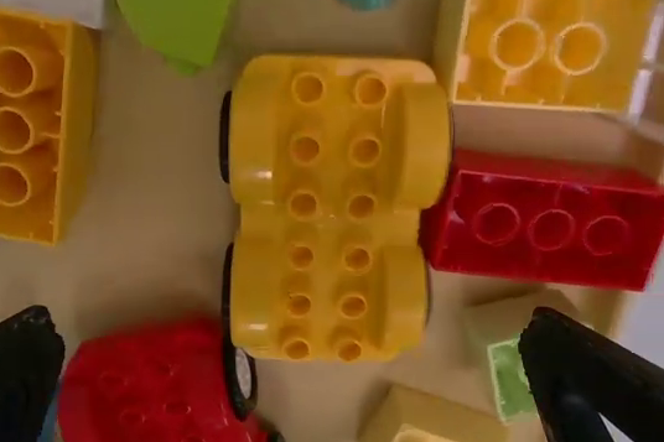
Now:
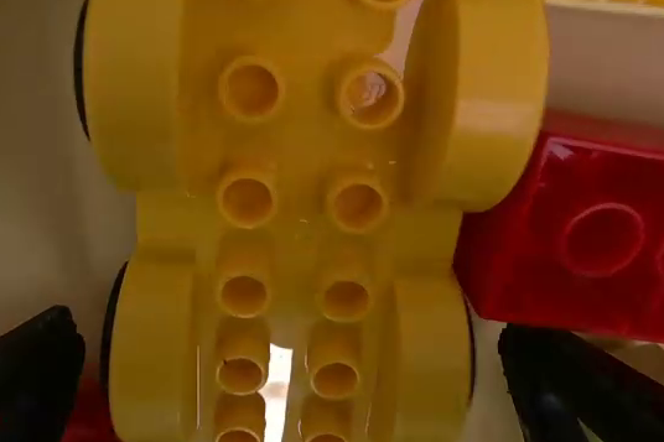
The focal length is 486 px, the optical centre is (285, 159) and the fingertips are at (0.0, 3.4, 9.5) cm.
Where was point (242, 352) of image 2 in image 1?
[299, 291]
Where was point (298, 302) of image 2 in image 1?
[330, 262]
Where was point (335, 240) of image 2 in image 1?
[350, 227]
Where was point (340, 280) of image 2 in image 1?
[353, 248]
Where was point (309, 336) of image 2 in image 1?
[337, 282]
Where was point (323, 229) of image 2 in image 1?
[343, 220]
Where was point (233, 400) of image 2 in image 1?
[294, 321]
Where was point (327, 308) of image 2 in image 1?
[347, 265]
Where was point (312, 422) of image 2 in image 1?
[341, 334]
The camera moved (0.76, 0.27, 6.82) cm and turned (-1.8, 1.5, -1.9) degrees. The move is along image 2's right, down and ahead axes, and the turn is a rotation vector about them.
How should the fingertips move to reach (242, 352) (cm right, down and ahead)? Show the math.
Same point in image 1: (299, 291)
Lens distortion: small
With the camera's turn undone = (299, 291) rotated by (1.8, -1.5, 1.9) degrees = (282, 275)
Parallax in y = 275 - 352 = -77 px
Pixels from centre = 275 - 159 = 116 px
Depth = (focal length * move down - pixels from centre * move ahead) / parallax = (486 * 0.27 - 116 * 6.82) / (-77) = (131.22 - 791.12) / (-77) = -659.9 / (-77) = 8.6 cm
Right of the camera = (x - centre x) * depth / focal length = (242 - 285) * 8.6 / 486 = -0.8 cm
Down from the camera = (y - centre y) * depth / focal length = (352 - 159) * 8.6 / 486 = 3.4 cm
From the fingertips = (right, down, depth) - fingertips = (-0.8, 3.4, 8.6) - (0.0, 3.4, 9.5) = (-0.8, 0.0, -0.9) cm
Would the fingertips close on that exact spot? yes
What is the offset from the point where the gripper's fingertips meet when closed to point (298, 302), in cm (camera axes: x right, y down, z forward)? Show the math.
Same point in image 1: (330, 262)
Lens distortion: small
With the camera's turn undone = (330, 262) rotated by (1.8, -1.5, 1.9) degrees = (314, 247)
Parallax in y = 247 - 302 = -55 px
Pixels from centre = 247 - 159 = 88 px
Depth = (focal length * move down - pixels from centre * move ahead) / parallax = (486 * 0.27 - 88 * 6.82) / (-55) = (131.22 - 600.16) / (-55) = -468.94 / (-55) = 8.5 cm
Right of the camera = (x - centre x) * depth / focal length = (298 - 285) * 8.5 / 486 = 0.2 cm
Down from the camera = (y - centre y) * depth / focal length = (302 - 159) * 8.5 / 486 = 2.5 cm
From the fingertips = (right, down, depth) - fingertips = (0.2, 2.5, 8.5) - (0.0, 3.4, 9.5) = (0.2, -0.9, -1.0) cm
Would the fingertips close on that exact spot? maybe
